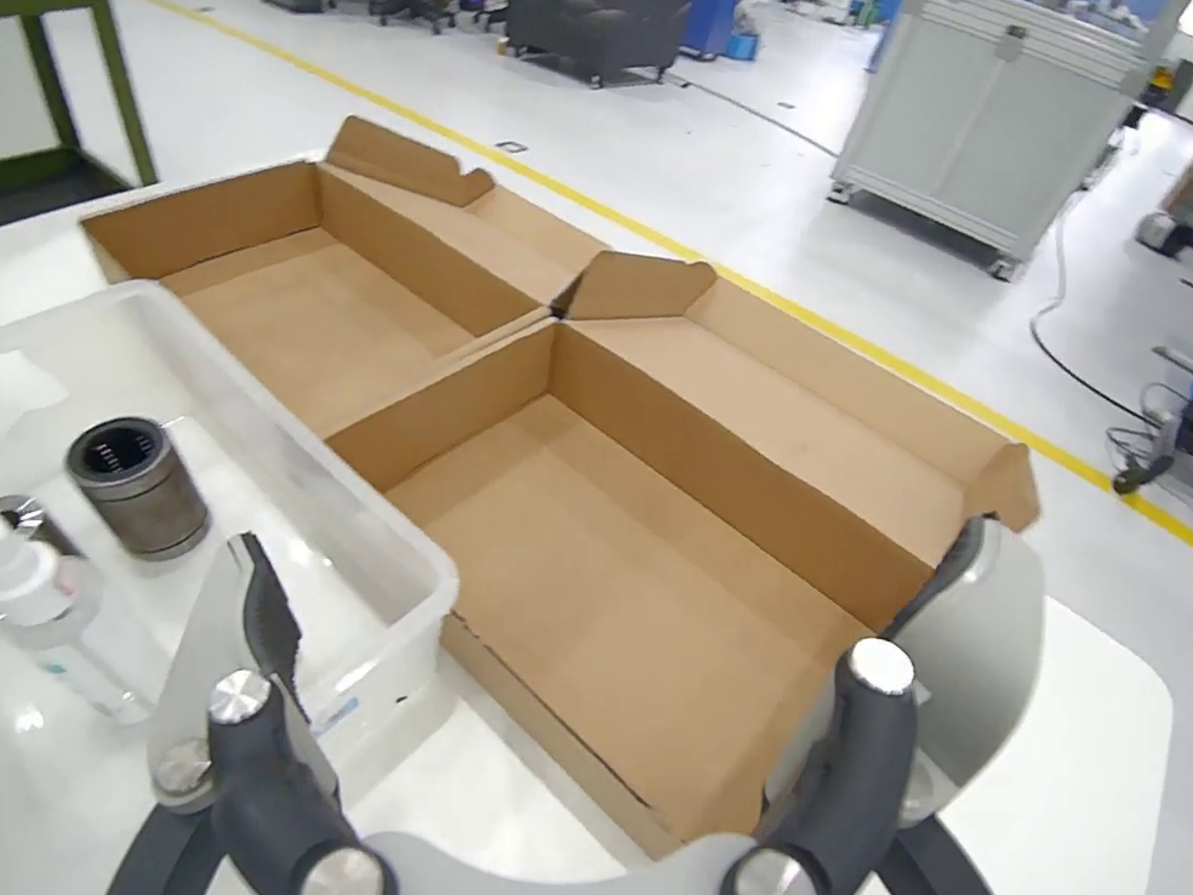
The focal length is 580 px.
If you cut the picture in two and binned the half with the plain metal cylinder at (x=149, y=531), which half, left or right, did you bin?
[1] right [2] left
2
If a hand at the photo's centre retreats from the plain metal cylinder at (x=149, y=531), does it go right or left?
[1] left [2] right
2
